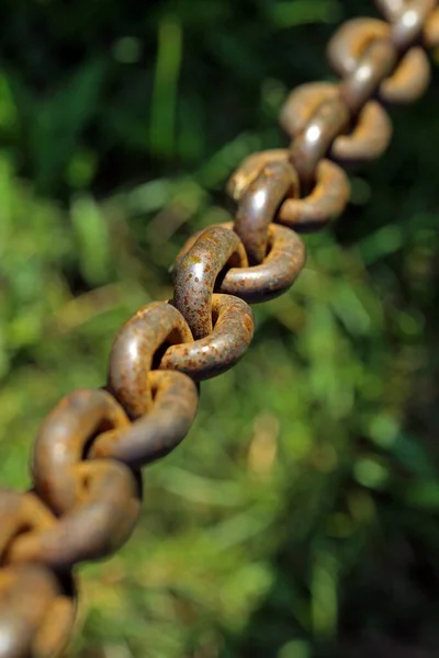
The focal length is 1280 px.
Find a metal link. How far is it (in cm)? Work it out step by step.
Location: (265, 272)
Edges: (178, 260), (304, 258)
Size in pixels = √((304 − 178)² + (260 − 258)²) = 126 px
Real size ≈ 4.2 cm
Depth = focal length × real size ÷ size in pixels = 1280 × 4.2 ÷ 126 = 42.7 cm
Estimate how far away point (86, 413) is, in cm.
36.6
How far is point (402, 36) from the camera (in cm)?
52.9
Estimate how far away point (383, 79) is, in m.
0.517
